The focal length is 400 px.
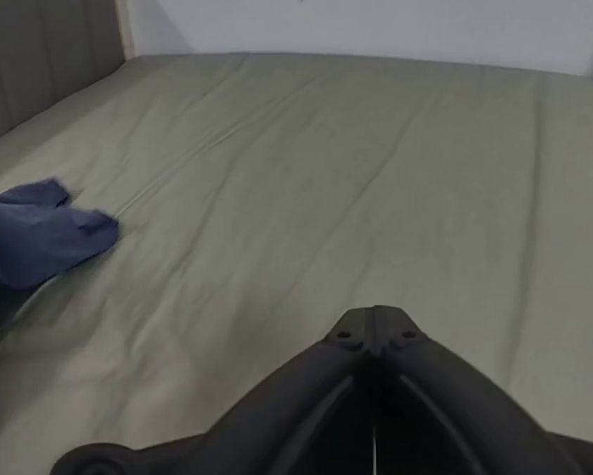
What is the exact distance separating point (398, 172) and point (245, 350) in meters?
0.321

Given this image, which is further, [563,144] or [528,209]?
[563,144]

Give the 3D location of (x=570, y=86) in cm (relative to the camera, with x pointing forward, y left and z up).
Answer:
(73.8, -64.0, 33.3)

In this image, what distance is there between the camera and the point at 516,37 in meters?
0.804

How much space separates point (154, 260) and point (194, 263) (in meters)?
0.050

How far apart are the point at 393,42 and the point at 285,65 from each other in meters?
0.290

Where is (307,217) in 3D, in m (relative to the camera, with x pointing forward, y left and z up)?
(0.482, -0.012, 0.024)

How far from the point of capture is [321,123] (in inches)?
26.23

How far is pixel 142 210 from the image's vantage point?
20.46 inches

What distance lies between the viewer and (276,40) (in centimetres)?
101.7

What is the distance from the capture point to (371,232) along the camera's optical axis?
0.451m

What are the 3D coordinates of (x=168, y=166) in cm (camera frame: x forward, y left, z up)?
(59.8, 20.0, 10.1)

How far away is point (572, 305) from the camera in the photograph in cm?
33.1

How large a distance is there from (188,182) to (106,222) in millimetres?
135

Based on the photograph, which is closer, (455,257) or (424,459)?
(424,459)

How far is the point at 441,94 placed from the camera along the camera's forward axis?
0.727m

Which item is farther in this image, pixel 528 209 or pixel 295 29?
pixel 295 29

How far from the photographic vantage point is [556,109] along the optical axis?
0.650m

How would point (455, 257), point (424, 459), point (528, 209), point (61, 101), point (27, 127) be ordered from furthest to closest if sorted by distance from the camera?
point (61, 101) > point (27, 127) > point (528, 209) > point (455, 257) > point (424, 459)

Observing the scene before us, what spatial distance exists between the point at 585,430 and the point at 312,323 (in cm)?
25.3

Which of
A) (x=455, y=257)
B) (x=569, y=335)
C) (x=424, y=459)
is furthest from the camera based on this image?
(x=455, y=257)

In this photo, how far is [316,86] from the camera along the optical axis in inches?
31.55

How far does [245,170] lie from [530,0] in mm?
804
